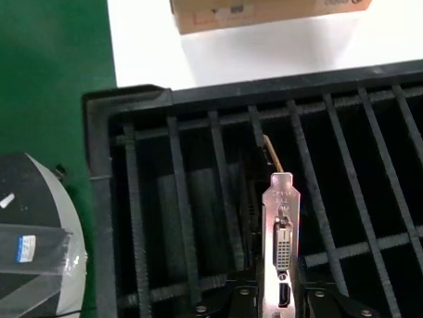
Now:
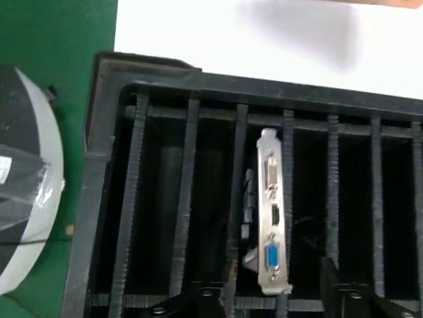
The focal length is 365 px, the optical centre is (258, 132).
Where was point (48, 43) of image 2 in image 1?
[49, 128]
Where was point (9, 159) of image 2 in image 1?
[33, 237]
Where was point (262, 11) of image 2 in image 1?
[235, 40]
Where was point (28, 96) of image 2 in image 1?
[41, 175]
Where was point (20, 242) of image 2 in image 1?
[56, 315]
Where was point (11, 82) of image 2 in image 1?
[23, 166]
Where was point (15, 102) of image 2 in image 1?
[29, 184]
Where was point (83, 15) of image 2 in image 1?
[77, 96]
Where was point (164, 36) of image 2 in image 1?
[158, 77]
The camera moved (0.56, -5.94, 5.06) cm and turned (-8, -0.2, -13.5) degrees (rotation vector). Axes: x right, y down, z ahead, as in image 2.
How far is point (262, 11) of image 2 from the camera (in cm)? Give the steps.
Same point in image 1: (235, 40)
Lens distortion: small
Without the rotation = (235, 40) rotated by (8, 0.2, 13.5) degrees = (265, -19)
Parallax in y = -19 - 11 = -30 px
Pixels from centre = -19 - 132 = -151 px
Depth = (focal length × move down - pixels from centre × move ahead) / parallax = (365 × (-5.94) - (-151) × 5.06) / (-30) = (-2168.1 - (-764.06)) / (-30) = -1404.04 / (-30) = 46.8 cm
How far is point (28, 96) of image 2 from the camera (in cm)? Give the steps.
Same point in image 1: (41, 175)
Lens distortion: small
Without the rotation = (41, 175) rotated by (8, 0.2, 13.5) degrees = (44, 73)
Parallax in y = 73 - 96 = -23 px
Pixels from centre = 73 - 132 = -59 px
Depth = (focal length × move down - pixels from centre × move ahead) / parallax = (365 × (-5.94) - (-59) × 5.06) / (-23) = (-2168.1 - (-298.54)) / (-23) = -1869.56 / (-23) = 81.3 cm
